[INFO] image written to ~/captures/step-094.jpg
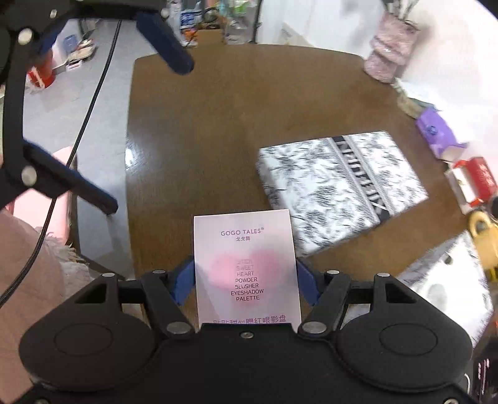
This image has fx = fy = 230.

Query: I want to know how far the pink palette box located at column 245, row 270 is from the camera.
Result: around 0.122 meters
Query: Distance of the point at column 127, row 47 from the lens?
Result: around 1.879 meters
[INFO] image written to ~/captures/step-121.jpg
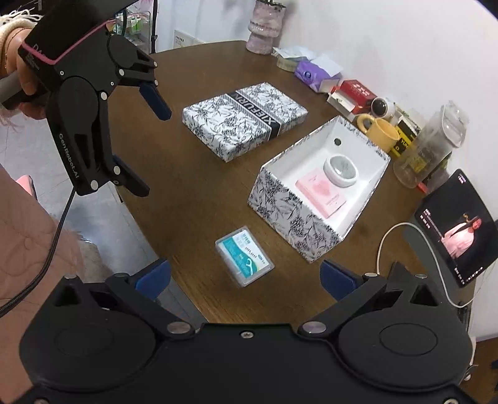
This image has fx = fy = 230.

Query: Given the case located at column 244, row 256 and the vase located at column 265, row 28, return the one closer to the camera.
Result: the case
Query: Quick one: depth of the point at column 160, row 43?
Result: around 1.417 meters
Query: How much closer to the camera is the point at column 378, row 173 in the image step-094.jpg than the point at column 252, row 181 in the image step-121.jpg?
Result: 0.119 meters
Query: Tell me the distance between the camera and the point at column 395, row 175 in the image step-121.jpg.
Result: around 0.559 meters
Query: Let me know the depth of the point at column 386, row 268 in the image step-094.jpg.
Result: around 0.285 meters
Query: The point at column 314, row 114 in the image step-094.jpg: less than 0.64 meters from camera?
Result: yes
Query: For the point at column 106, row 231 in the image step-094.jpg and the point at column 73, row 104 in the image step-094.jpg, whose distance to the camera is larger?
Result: the point at column 73, row 104 in the image step-094.jpg
